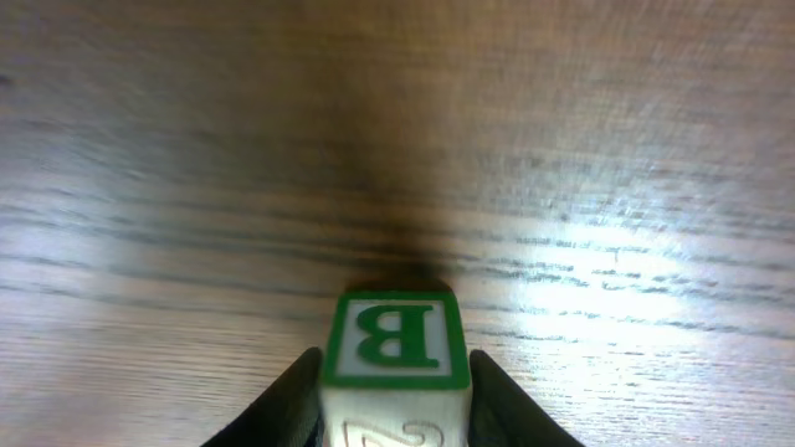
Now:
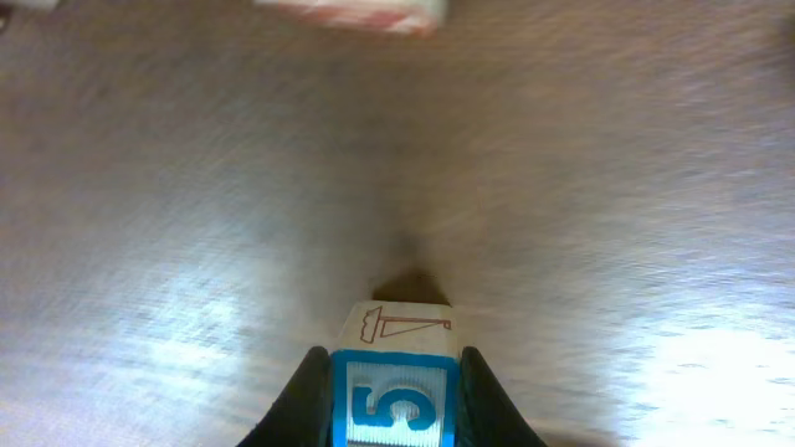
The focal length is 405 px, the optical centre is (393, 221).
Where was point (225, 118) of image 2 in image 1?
out of view
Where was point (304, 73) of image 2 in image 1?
out of view
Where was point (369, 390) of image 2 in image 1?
moved
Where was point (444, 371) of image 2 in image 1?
moved
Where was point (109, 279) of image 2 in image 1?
out of view
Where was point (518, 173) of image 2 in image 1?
out of view
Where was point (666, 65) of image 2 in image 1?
out of view
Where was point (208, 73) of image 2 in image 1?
out of view
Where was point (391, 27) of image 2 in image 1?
out of view
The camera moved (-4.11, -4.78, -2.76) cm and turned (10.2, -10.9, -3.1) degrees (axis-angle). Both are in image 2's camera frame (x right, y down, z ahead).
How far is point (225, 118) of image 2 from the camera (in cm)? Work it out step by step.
Match in image 1: out of view, so can't triangulate
Depth by eye: about 12.0 cm
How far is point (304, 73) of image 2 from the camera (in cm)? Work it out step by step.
Match in image 1: out of view, so can't triangulate
Depth by eye: about 11.0 cm
